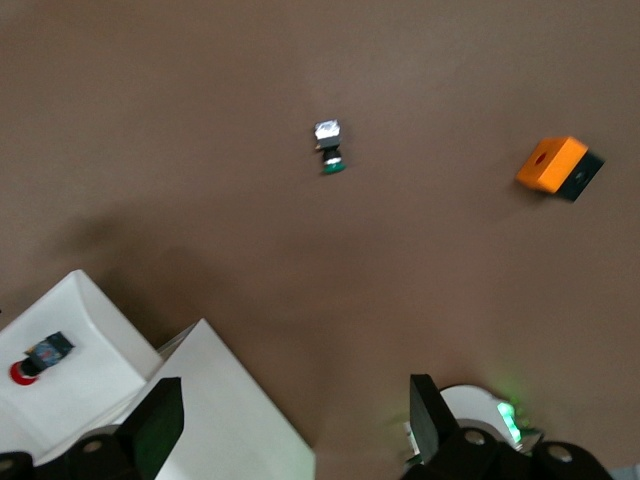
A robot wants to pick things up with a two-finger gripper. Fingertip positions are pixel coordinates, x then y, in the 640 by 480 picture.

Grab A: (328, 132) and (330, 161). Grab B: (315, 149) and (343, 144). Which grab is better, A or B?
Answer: B

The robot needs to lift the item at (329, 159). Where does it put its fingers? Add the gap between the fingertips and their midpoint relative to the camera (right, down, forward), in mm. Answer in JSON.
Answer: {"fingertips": [[312, 149], [346, 144]], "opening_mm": 54, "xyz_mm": [11, -151, 618]}

